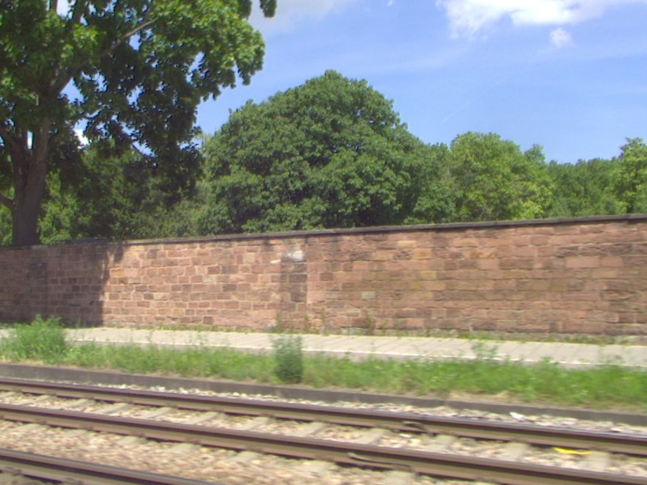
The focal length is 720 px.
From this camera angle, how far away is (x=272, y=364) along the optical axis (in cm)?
956

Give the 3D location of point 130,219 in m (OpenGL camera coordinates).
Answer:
(-20.07, 2.43, -73.39)

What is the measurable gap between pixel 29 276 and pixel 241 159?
39.7 metres

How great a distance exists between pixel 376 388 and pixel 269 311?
713cm

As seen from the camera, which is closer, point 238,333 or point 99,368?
point 99,368

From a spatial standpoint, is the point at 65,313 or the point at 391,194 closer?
the point at 65,313

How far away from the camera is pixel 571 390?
26.4 feet

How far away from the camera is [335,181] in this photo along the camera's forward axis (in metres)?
53.3

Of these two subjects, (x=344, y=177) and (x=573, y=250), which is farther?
(x=344, y=177)

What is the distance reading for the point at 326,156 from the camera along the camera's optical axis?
185 feet

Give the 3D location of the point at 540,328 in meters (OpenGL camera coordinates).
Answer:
(3.71, -1.46, -13.44)

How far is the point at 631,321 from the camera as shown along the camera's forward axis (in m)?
12.9

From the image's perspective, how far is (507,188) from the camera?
7349 cm

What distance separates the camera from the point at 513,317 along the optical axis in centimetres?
1360

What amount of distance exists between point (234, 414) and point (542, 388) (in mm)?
3311

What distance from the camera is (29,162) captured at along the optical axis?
63.4 feet

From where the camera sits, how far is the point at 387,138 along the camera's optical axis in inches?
2385

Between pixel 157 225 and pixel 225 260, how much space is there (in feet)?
200

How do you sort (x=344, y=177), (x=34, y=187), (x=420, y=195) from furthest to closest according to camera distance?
(x=420, y=195), (x=344, y=177), (x=34, y=187)

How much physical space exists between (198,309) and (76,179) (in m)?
6.34

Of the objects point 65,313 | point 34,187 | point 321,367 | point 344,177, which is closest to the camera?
point 321,367

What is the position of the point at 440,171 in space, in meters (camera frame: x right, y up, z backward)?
(9.06, 5.40, -60.77)

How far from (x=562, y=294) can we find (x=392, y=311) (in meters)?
2.96
